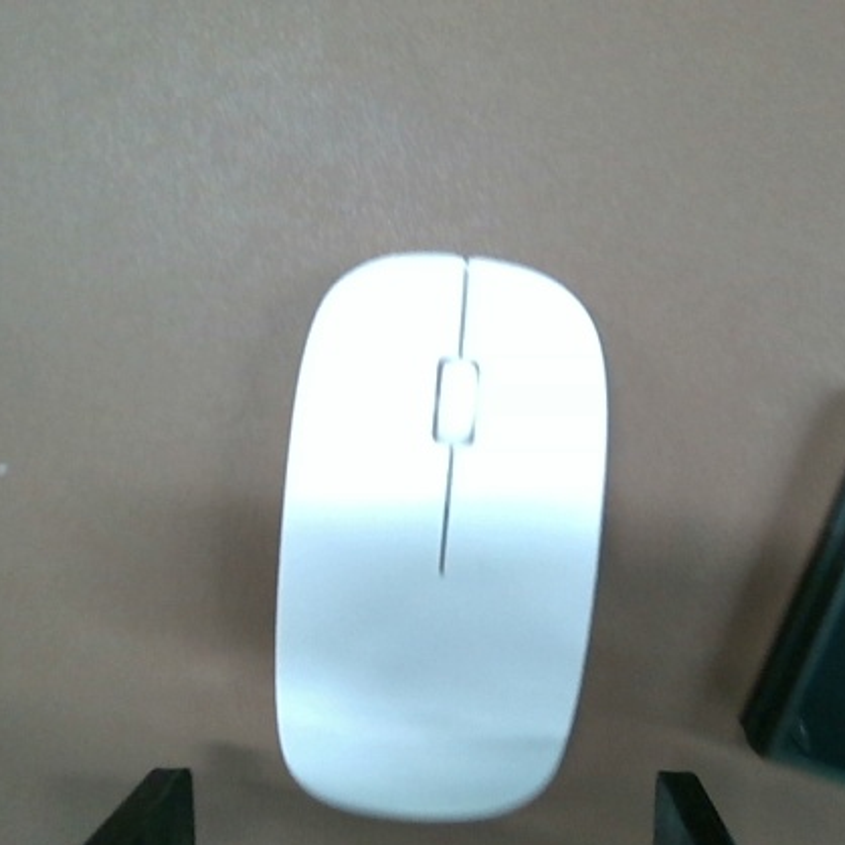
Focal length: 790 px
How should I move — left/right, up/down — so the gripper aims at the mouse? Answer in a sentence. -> The gripper is lined up with the mouse once it moves 0.2 in to the right and 2.4 in up.
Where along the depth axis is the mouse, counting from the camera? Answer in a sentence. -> The camera sees the mouse at a depth of 5.4 in.
